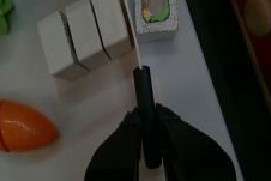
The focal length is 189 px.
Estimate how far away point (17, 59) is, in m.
0.22
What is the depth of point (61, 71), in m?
0.17
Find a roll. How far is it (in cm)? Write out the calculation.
Pixel: (83, 35)
Endpoints: (72, 38), (97, 30)
Span in the image = sqrt((97 - 72)^2 + (38 - 30)^2) = 26 px
Real span: about 2.2 cm
Depth = focal length * real span / span in the image = 189 * 2.2 / 26 = 16.0 cm
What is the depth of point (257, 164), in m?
0.20
